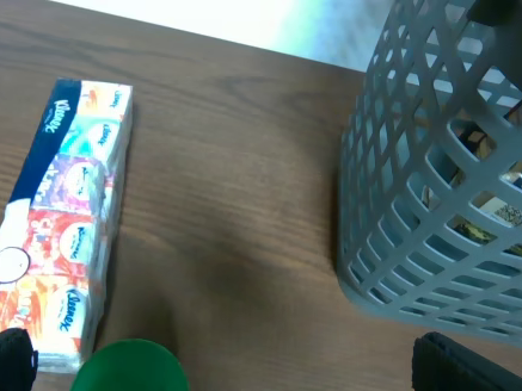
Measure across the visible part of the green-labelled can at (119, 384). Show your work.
Real span ~ 6.2 cm
Endpoints: (73, 384), (188, 384)
Span in pixels = 188 - 73 = 115 px
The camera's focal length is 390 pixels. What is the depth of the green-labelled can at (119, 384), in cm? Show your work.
Depth = focal length * real span / span in pixels = 390 * 6.2 / 115 = 21.0 cm
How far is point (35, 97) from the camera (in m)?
0.437
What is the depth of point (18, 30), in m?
0.498
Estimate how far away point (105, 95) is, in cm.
37.5
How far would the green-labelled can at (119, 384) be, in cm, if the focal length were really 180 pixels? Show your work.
Depth = focal length * real span / span in pixels = 180 * 6.2 / 115 = 9.7 cm
